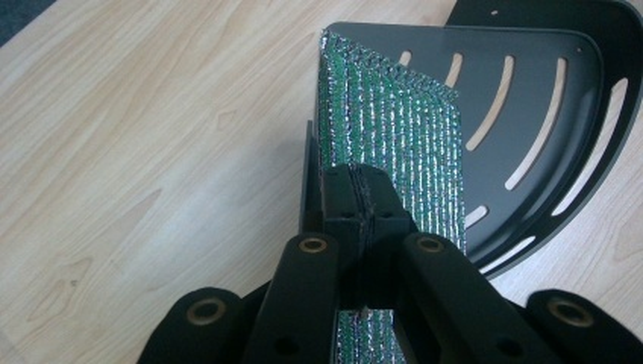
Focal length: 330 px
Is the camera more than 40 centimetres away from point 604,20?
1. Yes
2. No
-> 2
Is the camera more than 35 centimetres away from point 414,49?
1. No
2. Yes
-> 1
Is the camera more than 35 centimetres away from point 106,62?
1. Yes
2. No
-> 2
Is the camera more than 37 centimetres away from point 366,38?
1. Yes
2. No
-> 2
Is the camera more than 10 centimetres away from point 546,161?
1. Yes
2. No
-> 1
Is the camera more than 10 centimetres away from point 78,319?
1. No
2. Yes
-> 2
